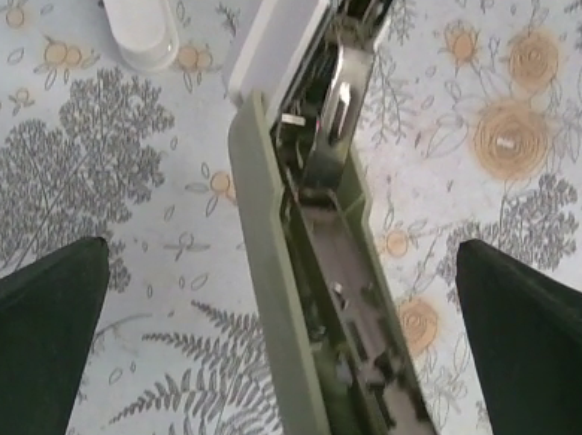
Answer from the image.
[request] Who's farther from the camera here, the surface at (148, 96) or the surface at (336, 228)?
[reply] the surface at (148, 96)
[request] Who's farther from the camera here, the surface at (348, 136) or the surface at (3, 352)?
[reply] the surface at (348, 136)
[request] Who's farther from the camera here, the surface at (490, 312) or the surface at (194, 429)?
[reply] the surface at (194, 429)
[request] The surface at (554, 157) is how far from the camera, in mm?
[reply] ~293 millimeters
